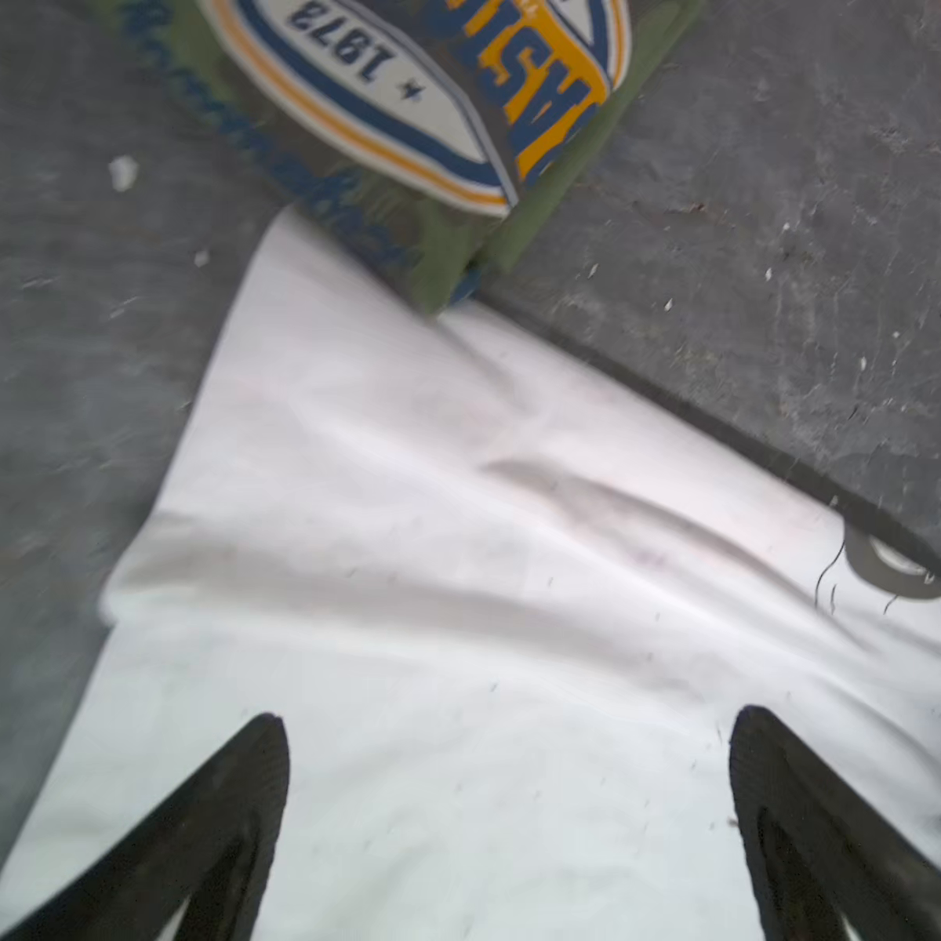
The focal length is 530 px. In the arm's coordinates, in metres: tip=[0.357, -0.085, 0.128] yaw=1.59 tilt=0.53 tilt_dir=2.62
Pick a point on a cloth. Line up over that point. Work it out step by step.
Cloth: at (447, 560)
Going straight down, the gripper lands at: (416, 583)
Offset right in the picture ≈ 0.012 m
Offset up in the picture ≈ 0.008 m
Picture right, in the arm's axes = (cos(yaw), sin(yaw)) = (cos(1.59), sin(1.59)) = (-0.019, 1.000)
Picture up, in the arm's axes = (-sin(yaw), cos(yaw)) = (-1.000, -0.019)
Move = offset right × picture right + offset up × picture up = 0.012 × (-0.019, 1.000) + 0.008 × (-1.000, -0.019) = (-0.008, 0.012) m
Goal = tip + move = (0.357, -0.085) + (-0.008, 0.012) = (0.349, -0.073) m
Length of the move = √((-0.008)² + 0.012²) = 0.014 m
Already lined up (within 0.02 m)? 0.014 < 0.02, so yes
